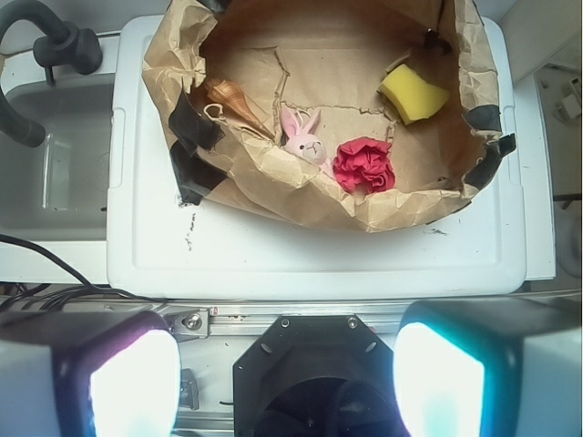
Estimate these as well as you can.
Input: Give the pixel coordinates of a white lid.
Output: (301, 254)
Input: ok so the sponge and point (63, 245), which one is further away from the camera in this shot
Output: point (63, 245)
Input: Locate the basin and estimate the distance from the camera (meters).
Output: (64, 168), 0.330 metres
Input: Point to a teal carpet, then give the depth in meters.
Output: not in this picture
